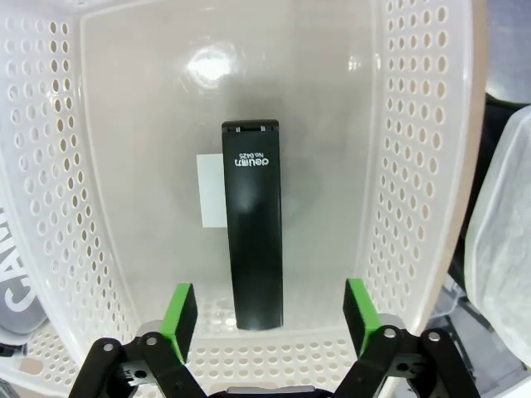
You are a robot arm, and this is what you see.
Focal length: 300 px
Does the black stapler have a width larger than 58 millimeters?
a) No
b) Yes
a
